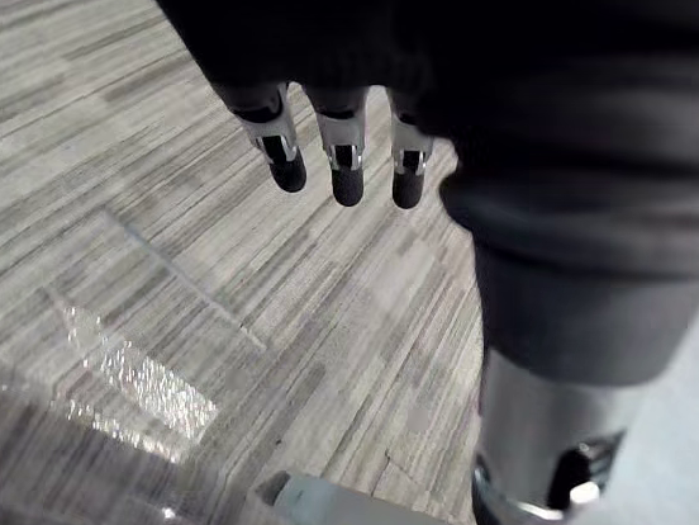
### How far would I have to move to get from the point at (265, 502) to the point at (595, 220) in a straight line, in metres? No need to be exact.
The distance separating the point at (265, 502) and the point at (595, 220) is roughly 0.66m.

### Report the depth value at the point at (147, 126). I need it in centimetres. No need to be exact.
From the lens, the point at (147, 126) is about 64cm away.

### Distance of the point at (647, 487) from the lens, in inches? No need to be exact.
The distance between the lens and the point at (647, 487) is 28in.

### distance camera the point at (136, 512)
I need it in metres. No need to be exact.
From where the picture was taken, the point at (136, 512) is about 0.49m away.

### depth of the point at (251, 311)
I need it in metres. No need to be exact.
The point at (251, 311) has a depth from the camera of 0.64m.

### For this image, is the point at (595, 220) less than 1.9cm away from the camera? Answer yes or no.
no

